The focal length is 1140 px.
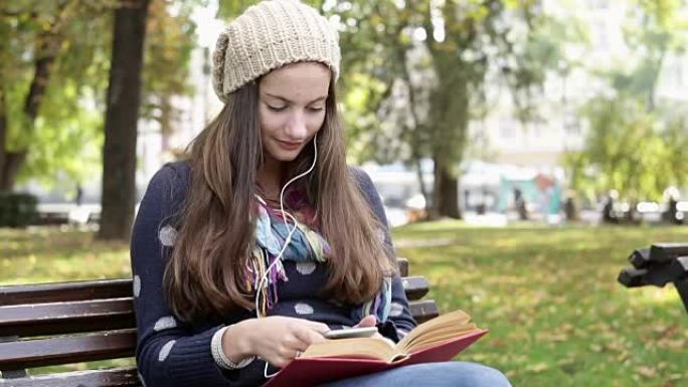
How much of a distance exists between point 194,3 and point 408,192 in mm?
49140

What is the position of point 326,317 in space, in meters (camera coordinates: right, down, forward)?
(-0.04, 0.30, 2.80)

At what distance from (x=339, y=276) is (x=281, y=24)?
2.04ft

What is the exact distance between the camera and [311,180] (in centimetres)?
292

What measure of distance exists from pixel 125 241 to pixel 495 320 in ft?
20.7

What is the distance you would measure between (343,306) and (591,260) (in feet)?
37.2

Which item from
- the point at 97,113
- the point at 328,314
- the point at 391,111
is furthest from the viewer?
the point at 97,113

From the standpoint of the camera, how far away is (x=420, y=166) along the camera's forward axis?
31406mm

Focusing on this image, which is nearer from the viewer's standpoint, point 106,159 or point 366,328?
point 366,328

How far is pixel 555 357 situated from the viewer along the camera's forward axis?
650 cm

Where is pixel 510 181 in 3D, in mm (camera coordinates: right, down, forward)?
(6890, -500, 47281)

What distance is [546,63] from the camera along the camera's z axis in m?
32.2

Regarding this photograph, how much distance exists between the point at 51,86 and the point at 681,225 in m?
18.6

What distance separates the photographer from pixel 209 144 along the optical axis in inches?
109

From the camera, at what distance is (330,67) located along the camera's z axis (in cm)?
279

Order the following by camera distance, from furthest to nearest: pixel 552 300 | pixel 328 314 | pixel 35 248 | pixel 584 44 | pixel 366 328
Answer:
pixel 584 44
pixel 35 248
pixel 552 300
pixel 328 314
pixel 366 328

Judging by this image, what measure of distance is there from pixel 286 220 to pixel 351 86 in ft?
73.6

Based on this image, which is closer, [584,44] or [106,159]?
[106,159]

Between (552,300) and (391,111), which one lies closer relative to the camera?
(552,300)

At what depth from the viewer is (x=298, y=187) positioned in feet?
9.62

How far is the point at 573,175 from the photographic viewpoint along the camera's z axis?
37.0 m

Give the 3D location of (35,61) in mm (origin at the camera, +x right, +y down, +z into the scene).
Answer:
(-5713, -2442, 21172)

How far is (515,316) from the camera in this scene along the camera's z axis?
845cm
